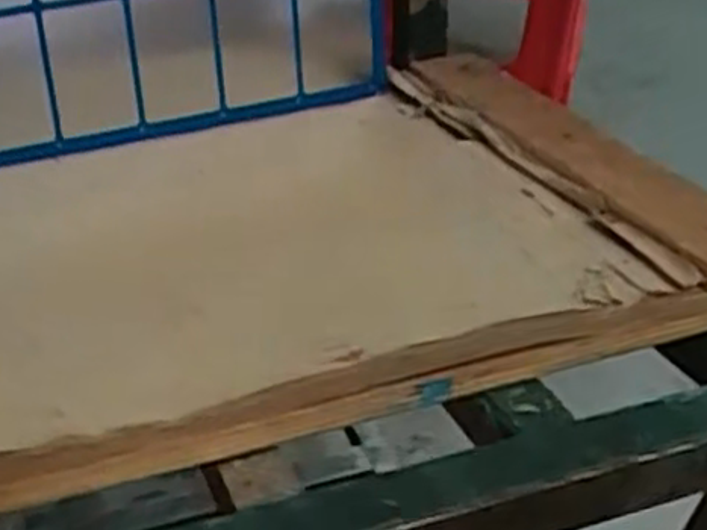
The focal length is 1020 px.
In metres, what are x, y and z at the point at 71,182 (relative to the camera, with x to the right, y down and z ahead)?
(-0.170, -0.050, 0.600)

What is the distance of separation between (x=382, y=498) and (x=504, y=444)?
0.059 m

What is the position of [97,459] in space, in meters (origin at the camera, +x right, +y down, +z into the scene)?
(-0.103, 0.079, 0.405)

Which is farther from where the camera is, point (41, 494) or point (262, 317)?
point (262, 317)

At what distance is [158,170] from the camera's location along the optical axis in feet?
1.984

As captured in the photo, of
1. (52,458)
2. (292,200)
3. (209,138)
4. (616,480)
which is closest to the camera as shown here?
(52,458)

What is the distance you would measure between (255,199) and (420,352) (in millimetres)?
160

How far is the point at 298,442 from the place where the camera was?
44.2cm

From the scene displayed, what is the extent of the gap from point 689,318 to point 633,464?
0.087 meters

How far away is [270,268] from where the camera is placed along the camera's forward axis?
0.510 m

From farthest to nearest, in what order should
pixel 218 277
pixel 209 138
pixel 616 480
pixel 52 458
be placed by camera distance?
1. pixel 209 138
2. pixel 218 277
3. pixel 616 480
4. pixel 52 458

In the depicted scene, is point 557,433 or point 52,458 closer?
point 52,458

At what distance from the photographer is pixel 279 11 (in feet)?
2.563

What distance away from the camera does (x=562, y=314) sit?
0.471 m

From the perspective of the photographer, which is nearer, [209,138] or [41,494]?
[41,494]

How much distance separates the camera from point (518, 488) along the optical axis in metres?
0.423

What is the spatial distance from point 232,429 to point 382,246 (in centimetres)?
13.9

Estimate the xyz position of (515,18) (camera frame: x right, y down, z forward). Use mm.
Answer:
(245, -378, 1600)

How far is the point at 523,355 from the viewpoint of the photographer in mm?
471

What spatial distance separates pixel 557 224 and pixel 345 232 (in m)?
0.107

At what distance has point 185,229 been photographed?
51.7cm

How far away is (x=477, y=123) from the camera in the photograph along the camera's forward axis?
2.120ft

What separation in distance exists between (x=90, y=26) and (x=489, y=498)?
0.422m
